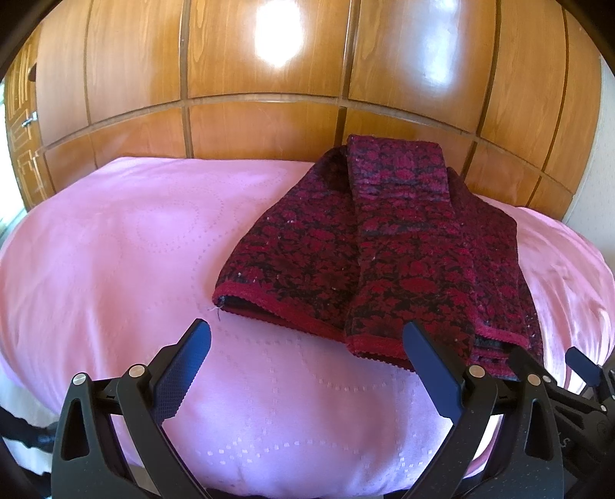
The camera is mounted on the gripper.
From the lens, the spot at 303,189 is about 33.2 cm away.
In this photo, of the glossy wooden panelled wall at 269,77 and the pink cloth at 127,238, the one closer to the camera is the pink cloth.
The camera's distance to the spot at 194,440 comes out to 11.3 cm.
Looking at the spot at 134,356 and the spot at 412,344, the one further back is the spot at 134,356.
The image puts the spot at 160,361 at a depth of 7.1 cm.
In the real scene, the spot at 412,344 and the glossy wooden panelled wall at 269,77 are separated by 54.0 cm, point to point.
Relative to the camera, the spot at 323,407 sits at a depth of 14.5 cm.
